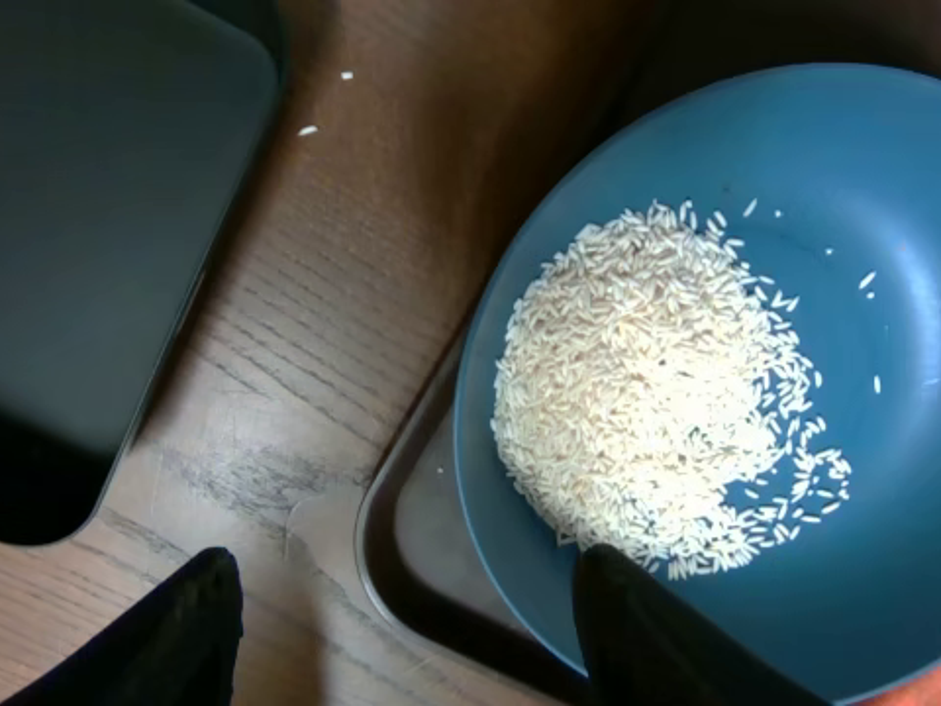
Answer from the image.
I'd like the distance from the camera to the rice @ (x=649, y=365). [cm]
22.3cm

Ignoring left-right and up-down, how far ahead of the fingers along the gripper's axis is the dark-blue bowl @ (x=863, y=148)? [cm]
13.4cm

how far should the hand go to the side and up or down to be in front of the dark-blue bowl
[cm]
14.2cm right / 4.3cm up

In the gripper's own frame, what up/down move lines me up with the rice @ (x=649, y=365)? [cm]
3.0cm down

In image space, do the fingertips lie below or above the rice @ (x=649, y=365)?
below

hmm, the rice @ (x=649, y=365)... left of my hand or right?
right

